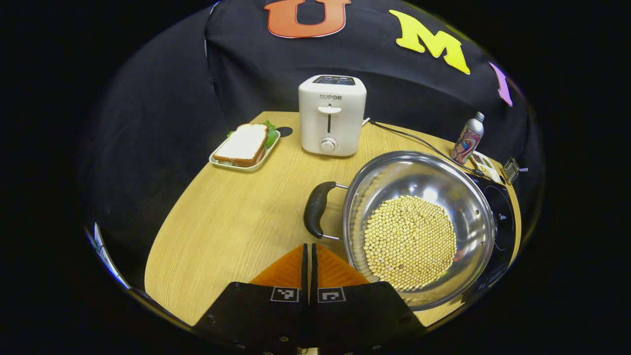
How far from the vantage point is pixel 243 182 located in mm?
267

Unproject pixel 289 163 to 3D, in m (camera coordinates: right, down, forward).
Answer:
(-0.048, -0.035, 0.298)

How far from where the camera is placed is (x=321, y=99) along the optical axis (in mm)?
217

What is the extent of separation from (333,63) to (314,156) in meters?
0.390

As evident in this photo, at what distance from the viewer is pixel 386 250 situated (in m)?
0.179

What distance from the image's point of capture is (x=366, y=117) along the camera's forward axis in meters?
0.512

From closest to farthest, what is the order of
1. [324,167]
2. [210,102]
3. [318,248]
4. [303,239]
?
[318,248]
[303,239]
[324,167]
[210,102]

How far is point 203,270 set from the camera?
149 mm

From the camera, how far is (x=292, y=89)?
1.528 feet

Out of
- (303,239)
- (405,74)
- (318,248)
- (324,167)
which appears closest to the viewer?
(318,248)

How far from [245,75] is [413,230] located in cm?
69.2

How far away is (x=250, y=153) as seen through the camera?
0.889 ft

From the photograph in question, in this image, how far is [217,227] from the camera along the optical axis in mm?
202

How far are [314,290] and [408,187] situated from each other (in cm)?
23.4

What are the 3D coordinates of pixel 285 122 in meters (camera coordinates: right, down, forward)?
(-0.082, -0.186, 0.416)

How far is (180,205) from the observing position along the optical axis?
0.735 feet

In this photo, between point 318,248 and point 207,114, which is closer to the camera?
point 318,248

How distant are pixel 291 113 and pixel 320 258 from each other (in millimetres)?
470

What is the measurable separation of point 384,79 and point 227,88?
57.6 centimetres

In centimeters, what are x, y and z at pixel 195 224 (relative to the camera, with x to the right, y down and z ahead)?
(-20.1, 8.4, 20.1)

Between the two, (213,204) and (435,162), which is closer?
(435,162)

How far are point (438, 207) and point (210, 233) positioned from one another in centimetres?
38.4
